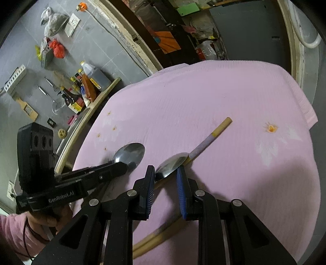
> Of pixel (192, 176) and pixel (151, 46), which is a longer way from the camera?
pixel (151, 46)
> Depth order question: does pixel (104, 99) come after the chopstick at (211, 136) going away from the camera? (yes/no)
yes
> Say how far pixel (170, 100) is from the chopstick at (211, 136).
approximately 0.095 m
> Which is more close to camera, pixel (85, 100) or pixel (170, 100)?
pixel (170, 100)
